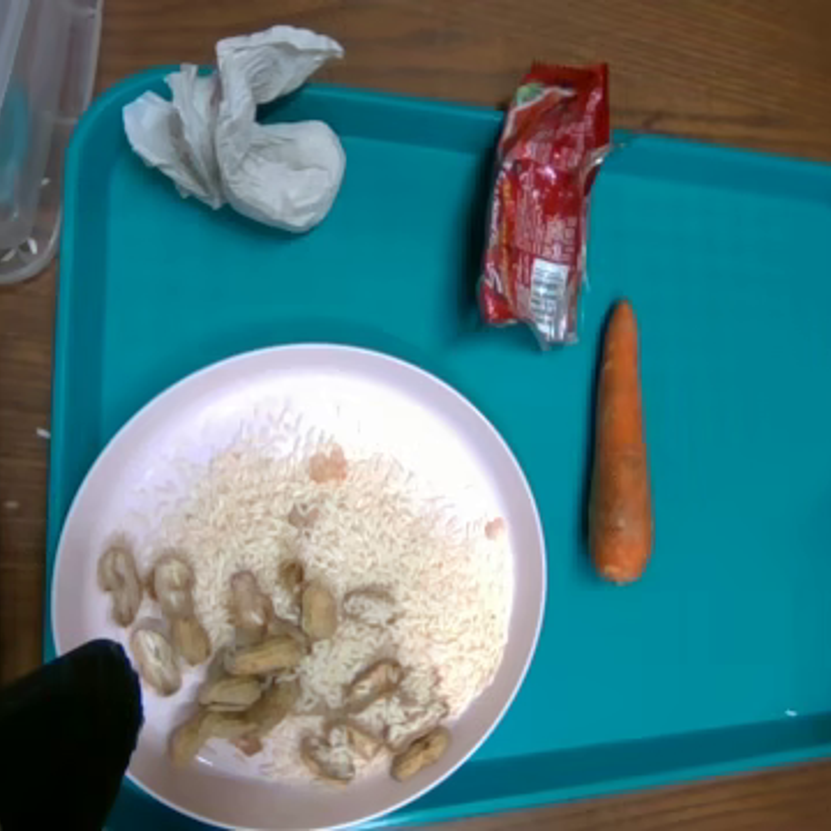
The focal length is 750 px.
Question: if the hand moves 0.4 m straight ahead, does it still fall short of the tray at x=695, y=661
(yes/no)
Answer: no

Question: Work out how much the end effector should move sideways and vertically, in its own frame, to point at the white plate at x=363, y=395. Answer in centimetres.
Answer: 5.4 cm to the left, then 5.6 cm down

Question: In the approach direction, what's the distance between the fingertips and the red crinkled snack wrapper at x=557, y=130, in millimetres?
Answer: ~289 mm

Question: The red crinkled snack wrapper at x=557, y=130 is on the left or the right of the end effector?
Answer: right

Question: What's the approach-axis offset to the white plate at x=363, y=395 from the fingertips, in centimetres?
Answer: ~21.1 cm

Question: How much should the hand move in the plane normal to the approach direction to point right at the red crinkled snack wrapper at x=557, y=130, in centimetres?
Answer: 2.8 cm to the right, then 4.0 cm up

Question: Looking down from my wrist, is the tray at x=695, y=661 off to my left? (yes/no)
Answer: no

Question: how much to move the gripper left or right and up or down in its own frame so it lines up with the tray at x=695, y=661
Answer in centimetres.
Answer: 9.7 cm to the right, then 19.4 cm down

